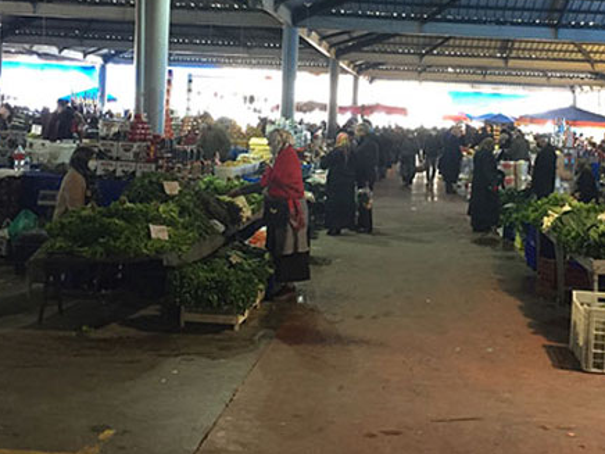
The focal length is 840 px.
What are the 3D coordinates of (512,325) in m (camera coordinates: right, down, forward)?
(2.04, 0.96, 8.04)

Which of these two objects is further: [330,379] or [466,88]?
[466,88]

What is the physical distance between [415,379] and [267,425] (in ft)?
4.85

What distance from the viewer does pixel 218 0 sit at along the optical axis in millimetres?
22607

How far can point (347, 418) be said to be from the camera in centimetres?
529

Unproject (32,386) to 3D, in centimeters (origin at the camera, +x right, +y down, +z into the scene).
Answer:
(-180, 107, 575)

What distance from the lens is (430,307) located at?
8.70 metres

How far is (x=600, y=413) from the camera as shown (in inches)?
217

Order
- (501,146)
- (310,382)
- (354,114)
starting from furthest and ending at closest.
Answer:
(354,114), (501,146), (310,382)

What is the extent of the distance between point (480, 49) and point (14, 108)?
62.3 feet

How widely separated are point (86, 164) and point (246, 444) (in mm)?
4636

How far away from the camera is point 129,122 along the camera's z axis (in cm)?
1048

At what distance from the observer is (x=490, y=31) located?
79.6ft

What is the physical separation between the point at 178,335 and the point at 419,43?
26168mm

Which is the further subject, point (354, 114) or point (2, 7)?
point (354, 114)

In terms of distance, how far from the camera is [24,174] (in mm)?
10703

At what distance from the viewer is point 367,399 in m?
5.69

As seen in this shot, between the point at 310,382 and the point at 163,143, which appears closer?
the point at 310,382

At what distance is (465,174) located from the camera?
2362 cm

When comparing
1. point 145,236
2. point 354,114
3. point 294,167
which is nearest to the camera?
point 145,236

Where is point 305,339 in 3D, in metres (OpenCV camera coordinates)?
(0.03, 0.98, 7.30)

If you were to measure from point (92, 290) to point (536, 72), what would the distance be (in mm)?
34341

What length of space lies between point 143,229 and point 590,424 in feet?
13.1
